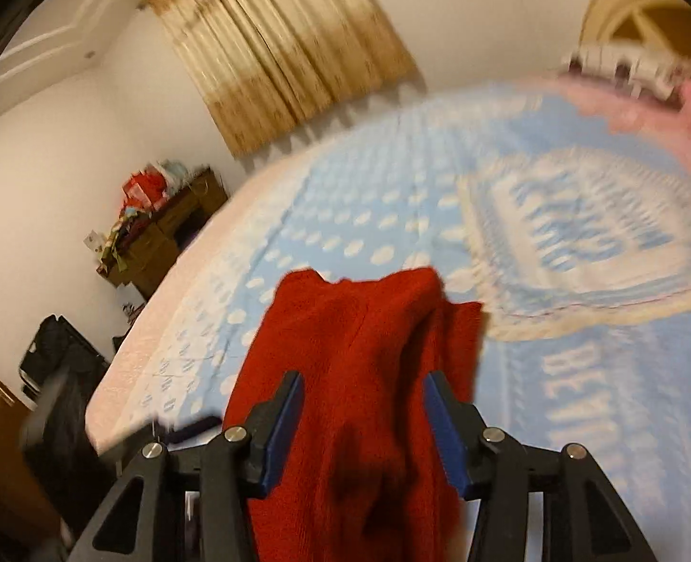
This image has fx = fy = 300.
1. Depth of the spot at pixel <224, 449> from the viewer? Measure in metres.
0.066 m from the camera.
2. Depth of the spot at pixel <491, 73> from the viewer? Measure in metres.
1.482 m from the camera.
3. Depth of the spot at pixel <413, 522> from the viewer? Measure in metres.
0.120 m from the camera.
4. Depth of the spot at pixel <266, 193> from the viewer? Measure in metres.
0.927 m from the camera.
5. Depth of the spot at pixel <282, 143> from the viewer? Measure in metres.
2.207 m from the camera.
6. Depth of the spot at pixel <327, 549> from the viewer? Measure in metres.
0.114 m from the camera.
